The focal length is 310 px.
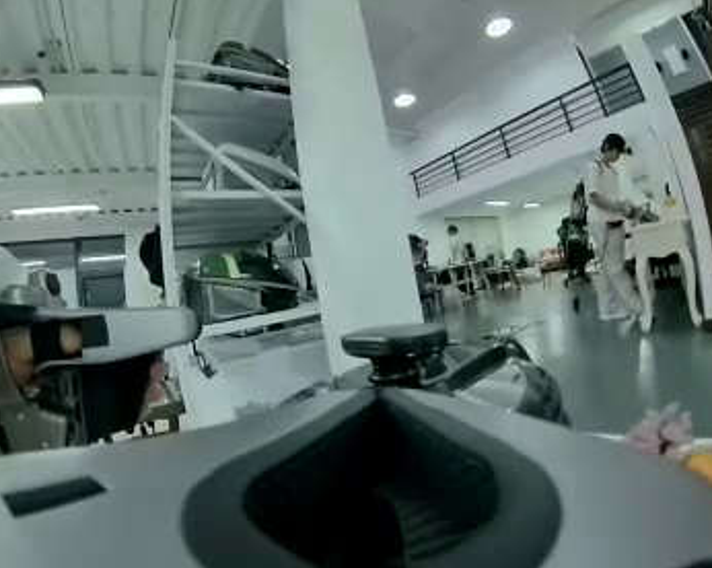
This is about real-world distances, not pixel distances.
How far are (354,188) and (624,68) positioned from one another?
22.123 ft

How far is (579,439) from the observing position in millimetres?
68

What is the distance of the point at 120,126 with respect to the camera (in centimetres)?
245.7

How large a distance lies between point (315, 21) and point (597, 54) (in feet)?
23.271

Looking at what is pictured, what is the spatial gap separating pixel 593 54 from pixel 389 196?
7249mm

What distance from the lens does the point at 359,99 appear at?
940mm

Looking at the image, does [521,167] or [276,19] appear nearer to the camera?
[276,19]

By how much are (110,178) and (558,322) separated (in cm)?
556.6

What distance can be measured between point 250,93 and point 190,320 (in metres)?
1.163

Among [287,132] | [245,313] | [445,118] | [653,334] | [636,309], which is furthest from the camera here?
[445,118]

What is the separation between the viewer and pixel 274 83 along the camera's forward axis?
1045 millimetres

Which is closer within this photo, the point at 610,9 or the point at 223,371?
the point at 223,371

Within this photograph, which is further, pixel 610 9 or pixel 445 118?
pixel 445 118

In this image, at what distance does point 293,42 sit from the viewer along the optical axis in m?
0.978

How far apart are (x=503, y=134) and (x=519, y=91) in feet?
3.485

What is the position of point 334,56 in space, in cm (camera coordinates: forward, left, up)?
(90.6, 8.7, 78.8)

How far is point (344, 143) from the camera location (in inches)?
35.67

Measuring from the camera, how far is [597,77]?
13.337ft

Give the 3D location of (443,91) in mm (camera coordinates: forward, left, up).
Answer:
(6323, -2074, 4568)

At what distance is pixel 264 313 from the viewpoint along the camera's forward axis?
3.452 feet

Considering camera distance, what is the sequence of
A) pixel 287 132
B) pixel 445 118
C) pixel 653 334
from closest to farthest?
pixel 287 132
pixel 653 334
pixel 445 118

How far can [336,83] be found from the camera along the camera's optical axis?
90.7 cm

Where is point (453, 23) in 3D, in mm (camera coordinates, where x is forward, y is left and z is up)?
(4621, -1894, 5088)
